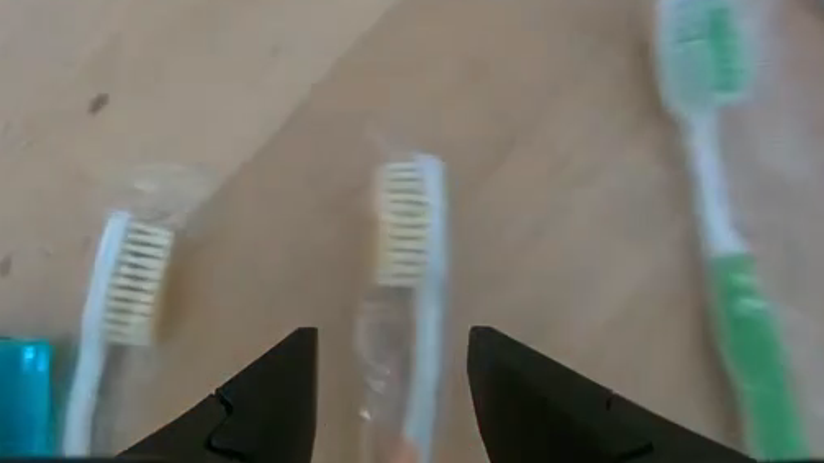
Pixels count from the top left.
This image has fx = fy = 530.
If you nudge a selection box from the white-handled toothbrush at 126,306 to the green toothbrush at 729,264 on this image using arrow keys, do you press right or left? right
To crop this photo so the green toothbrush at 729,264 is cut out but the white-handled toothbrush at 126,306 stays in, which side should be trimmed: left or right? right
